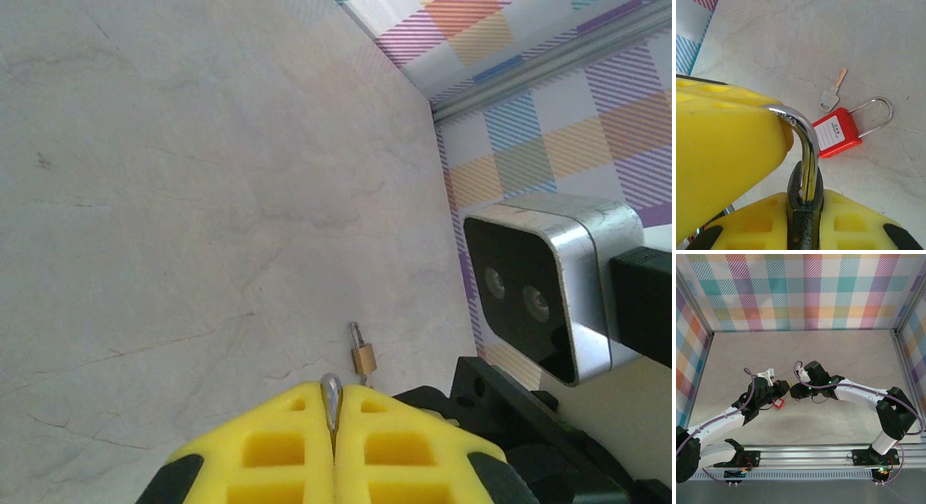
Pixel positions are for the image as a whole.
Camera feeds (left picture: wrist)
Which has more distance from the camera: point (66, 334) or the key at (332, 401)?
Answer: Point (66, 334)
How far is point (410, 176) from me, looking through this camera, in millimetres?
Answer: 603 millimetres
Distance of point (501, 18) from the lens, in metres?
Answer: 0.638 metres
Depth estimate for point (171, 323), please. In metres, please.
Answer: 0.239 metres
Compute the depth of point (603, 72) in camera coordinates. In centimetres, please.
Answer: 69.3 centimetres
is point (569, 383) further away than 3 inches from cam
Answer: Yes
